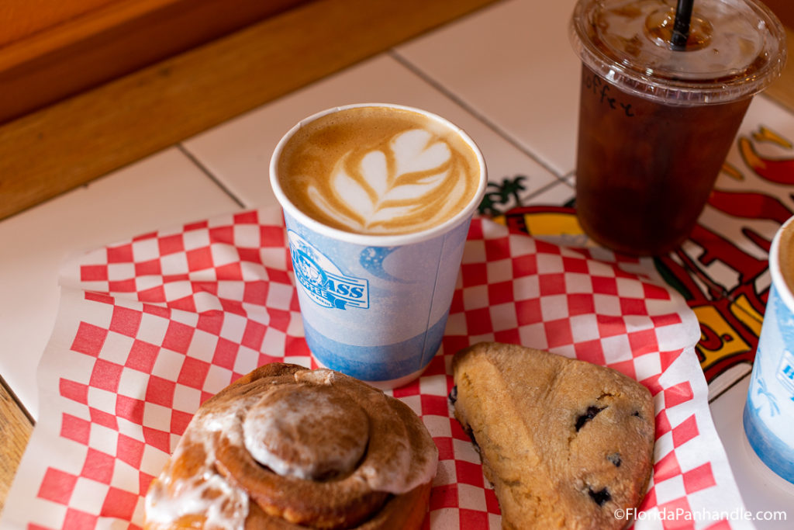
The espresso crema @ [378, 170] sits 463 millimeters from the camera.
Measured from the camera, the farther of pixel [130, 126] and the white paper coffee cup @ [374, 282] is pixel [130, 126].
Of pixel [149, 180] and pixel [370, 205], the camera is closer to pixel [370, 205].
